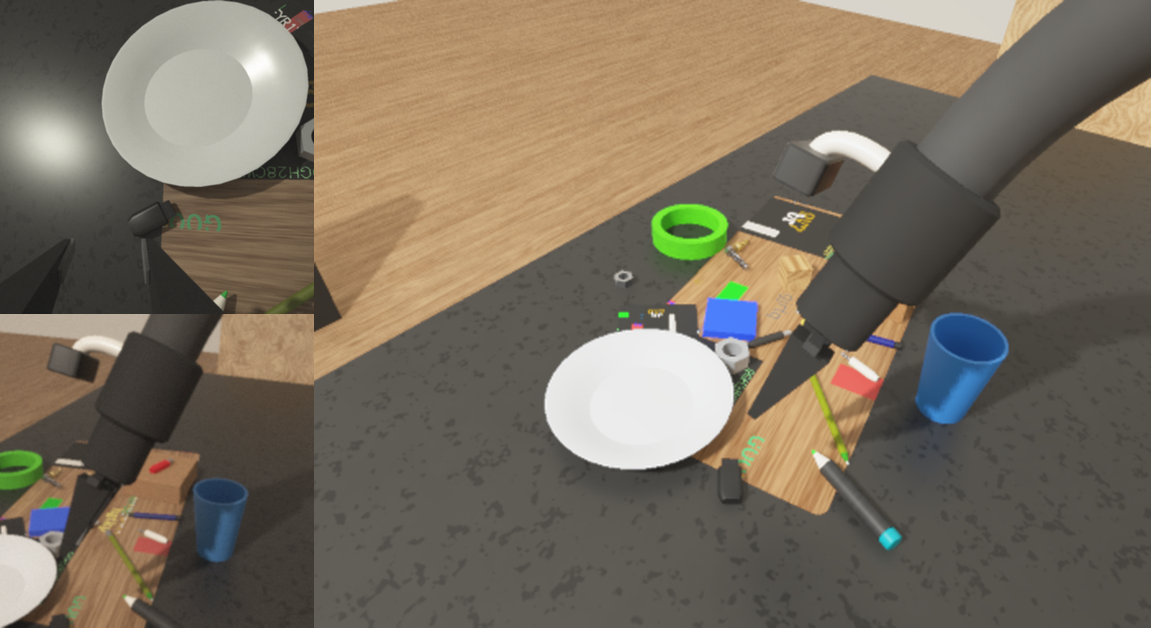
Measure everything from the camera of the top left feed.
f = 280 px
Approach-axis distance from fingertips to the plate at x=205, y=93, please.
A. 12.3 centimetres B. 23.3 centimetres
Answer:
A. 12.3 centimetres
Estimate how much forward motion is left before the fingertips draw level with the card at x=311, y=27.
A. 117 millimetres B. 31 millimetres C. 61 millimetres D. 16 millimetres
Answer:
A. 117 millimetres
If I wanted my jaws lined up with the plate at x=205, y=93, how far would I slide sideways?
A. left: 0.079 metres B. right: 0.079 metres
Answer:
B. right: 0.079 metres
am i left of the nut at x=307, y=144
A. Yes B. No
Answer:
A. Yes
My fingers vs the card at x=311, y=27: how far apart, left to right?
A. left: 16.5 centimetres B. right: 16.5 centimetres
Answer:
B. right: 16.5 centimetres
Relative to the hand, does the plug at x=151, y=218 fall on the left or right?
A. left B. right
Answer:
B. right
